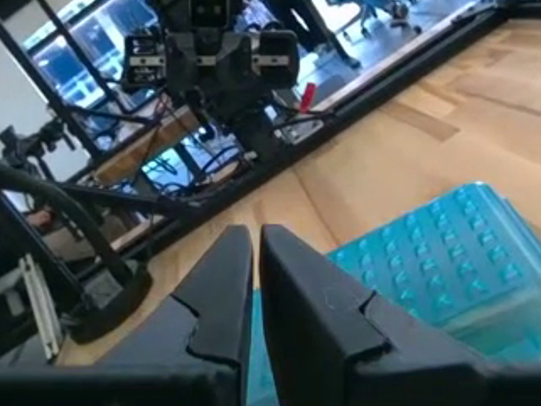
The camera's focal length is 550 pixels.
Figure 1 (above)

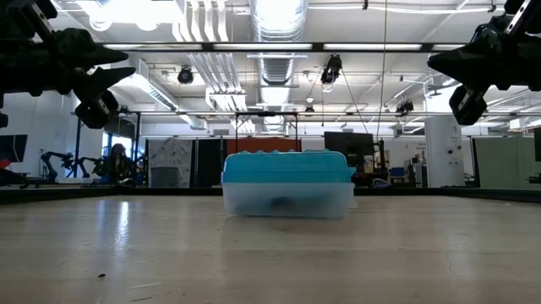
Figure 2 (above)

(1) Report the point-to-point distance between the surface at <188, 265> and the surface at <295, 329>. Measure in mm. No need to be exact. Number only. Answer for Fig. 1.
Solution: 604
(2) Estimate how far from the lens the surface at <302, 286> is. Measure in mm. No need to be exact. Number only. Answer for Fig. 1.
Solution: 79
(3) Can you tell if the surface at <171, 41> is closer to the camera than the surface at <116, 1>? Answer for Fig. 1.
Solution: Yes
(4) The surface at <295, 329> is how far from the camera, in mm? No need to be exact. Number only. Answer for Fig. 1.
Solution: 82
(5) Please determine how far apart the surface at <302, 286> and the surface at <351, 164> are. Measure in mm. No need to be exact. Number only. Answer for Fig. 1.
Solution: 578
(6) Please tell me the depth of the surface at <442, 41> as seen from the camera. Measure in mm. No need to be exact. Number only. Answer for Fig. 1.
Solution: 757
